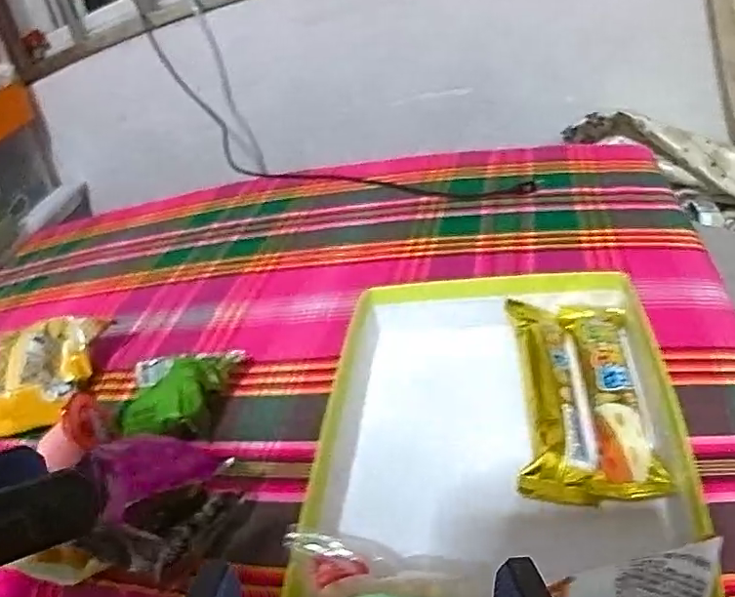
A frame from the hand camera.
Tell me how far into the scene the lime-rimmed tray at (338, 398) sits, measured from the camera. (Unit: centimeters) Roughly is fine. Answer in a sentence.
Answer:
In this image, the depth of the lime-rimmed tray at (338, 398) is roughly 29 cm.
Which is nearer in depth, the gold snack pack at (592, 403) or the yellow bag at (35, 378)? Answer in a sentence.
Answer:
Checking the gold snack pack at (592, 403) against the yellow bag at (35, 378), the one with less depth is the gold snack pack.
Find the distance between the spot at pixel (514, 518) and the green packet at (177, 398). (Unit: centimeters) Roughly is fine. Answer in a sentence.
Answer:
The distance from the spot at pixel (514, 518) to the green packet at (177, 398) is 18 cm.
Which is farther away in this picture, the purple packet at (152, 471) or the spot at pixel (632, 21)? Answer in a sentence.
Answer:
Between the purple packet at (152, 471) and the spot at pixel (632, 21), the more distant from the lens is the spot at pixel (632, 21).
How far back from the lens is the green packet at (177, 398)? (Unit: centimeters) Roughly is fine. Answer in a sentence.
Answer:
The distance from the camera to the green packet at (177, 398) is 31 cm.
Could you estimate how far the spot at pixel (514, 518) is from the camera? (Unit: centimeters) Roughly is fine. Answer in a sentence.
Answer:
From the look of it, the spot at pixel (514, 518) is 24 cm from the camera.
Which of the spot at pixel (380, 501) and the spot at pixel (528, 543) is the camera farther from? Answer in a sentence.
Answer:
Seen from the camera, of the spot at pixel (380, 501) and the spot at pixel (528, 543) the further one is the spot at pixel (380, 501).
